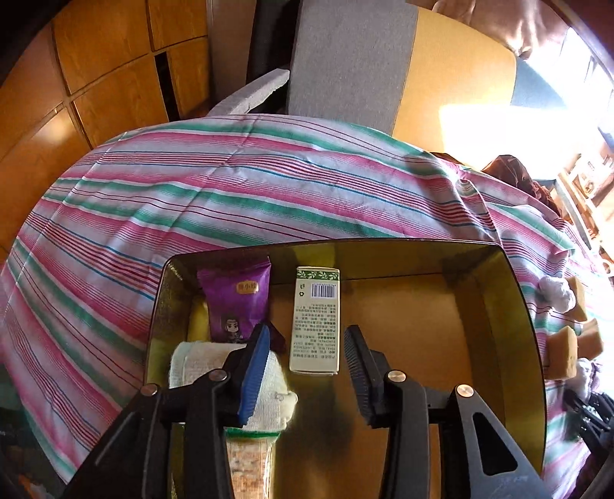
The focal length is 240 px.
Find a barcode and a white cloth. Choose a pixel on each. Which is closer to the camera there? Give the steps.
Barcode: pixel (318, 290), depth ≈ 15.5 cm
White cloth: pixel (192, 359), depth ≈ 12.0 cm
Comparison: 12.0 < 15.5
Answer: white cloth
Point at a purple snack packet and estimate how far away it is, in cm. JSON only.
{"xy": [237, 295], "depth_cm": 14.8}
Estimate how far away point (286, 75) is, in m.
0.581
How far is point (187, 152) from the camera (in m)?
0.282
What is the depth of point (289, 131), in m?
0.284
